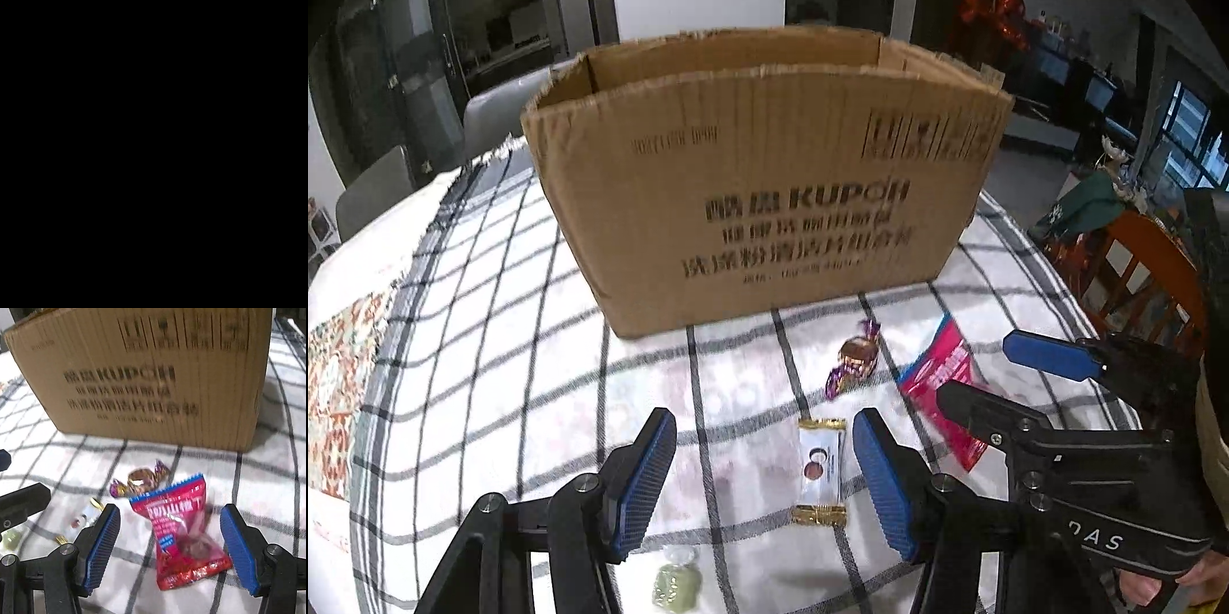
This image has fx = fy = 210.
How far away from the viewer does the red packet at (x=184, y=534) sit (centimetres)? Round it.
14cm

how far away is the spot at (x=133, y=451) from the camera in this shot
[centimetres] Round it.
23cm

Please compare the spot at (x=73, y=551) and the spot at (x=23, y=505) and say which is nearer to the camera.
the spot at (x=73, y=551)

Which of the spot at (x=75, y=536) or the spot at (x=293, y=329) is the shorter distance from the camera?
the spot at (x=75, y=536)

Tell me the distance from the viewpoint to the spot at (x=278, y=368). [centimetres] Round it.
26cm

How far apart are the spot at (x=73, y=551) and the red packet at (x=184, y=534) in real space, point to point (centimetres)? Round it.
8cm

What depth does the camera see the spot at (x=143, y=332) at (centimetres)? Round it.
12cm

